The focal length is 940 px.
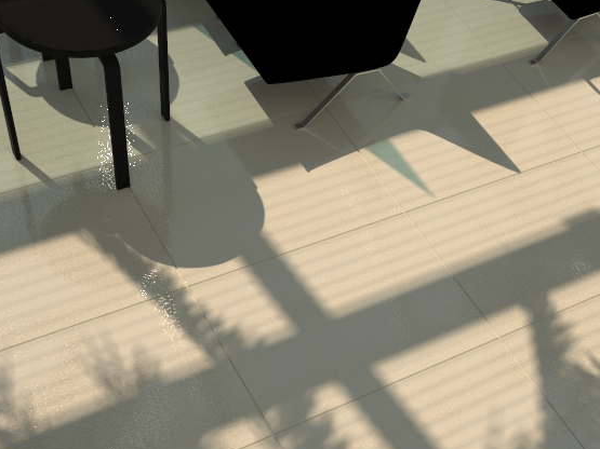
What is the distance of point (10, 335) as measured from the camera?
393 centimetres

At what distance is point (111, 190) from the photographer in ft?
14.8

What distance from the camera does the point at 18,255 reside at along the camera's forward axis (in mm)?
4212

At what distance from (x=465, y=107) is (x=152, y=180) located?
1744 mm

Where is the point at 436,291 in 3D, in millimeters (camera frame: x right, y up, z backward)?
(623, -308, -4276)

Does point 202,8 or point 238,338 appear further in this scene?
point 202,8

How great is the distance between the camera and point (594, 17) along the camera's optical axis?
5.84 m

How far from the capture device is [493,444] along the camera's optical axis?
3.76m

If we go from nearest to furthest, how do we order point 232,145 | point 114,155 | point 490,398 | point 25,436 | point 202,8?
point 25,436 → point 490,398 → point 114,155 → point 232,145 → point 202,8

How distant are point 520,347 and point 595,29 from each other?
2.53 meters

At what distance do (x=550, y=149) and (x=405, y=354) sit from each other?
1.63 m

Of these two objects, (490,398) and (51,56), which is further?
(51,56)

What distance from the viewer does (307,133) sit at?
4.90 meters

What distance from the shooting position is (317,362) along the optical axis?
13.0 feet

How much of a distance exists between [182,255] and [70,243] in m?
0.48

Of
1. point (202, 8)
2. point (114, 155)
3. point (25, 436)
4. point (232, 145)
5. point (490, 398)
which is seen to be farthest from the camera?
point (202, 8)

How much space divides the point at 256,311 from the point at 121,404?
71cm

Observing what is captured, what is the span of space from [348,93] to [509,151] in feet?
3.00

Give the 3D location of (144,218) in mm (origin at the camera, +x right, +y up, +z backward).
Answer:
(-704, 20, -4417)

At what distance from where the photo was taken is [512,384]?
3.97 m

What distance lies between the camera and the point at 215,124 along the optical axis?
16.0ft

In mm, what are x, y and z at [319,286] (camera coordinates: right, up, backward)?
(88, -280, -4240)

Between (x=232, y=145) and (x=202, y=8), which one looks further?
(x=202, y=8)
